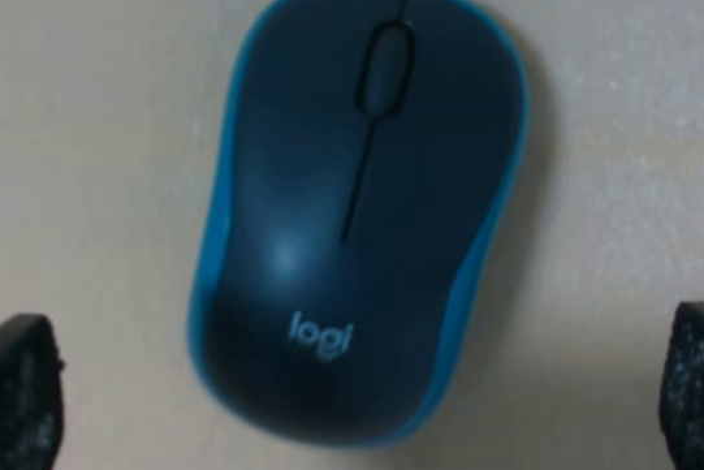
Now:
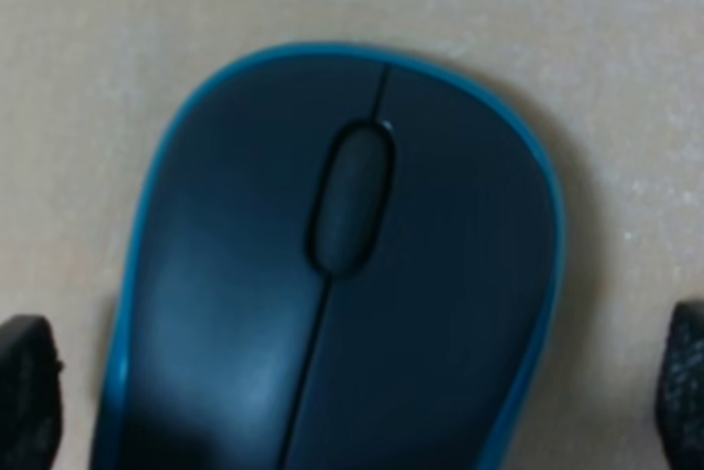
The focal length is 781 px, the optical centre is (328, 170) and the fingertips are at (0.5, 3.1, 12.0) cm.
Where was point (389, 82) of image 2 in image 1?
out of view
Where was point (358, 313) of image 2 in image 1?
[391, 145]
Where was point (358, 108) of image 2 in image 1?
[389, 12]
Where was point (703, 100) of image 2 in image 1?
[626, 17]
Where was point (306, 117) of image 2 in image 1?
[353, 17]
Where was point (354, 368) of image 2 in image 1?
[388, 183]
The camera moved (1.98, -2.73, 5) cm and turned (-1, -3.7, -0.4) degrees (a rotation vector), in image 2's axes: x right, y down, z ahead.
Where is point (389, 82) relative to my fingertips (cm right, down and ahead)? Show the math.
Same point in image 1: out of view, so can't triangulate
Depth by eye ≈ 11.4 cm
Right of the camera = (x - centre x) * depth / focal length = (389 - 328) * 11.4 / 781 = 0.9 cm
Down from the camera = (y - centre y) * depth / focal length = (82 - 170) * 11.4 / 781 = -1.3 cm
Offset = (right, down, depth) - fingertips = (0.9, -1.3, 11.4) - (0.5, 3.1, 12.0) = (0.4, -4.4, -0.6) cm
Between the fingers? no
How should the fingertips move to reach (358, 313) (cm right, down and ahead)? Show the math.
Same point in image 1: (391, 145)
Lens distortion: small
Without the rotation = (391, 145) rotated by (1, 3.7, 0.4) degrees = (442, 132)
Shift in y = 132 - 313 = -181 px
Pixels from centre = 132 - 170 = -38 px
Depth = (focal length * move down - pixels from centre * move ahead) / shift = (781 * (-2.73) - (-38) * 5) / (-181) = (-2132.13 - (-190)) / (-181) = -1942.13 / (-181) = 10.7 cm
Right of the camera = (x - centre x) * depth / focal length = (358 - 328) * 10.7 / 781 = 0.4 cm
Down from the camera = (y - centre y) * depth / focal length = (313 - 170) * 10.7 / 781 = 2.0 cm
Offset = (right, down, depth) - fingertips = (0.4, 2.0, 10.7) - (0.5, 3.1, 12.0) = (-0.1, -1.1, -1.3) cm
Between the fingers? maybe
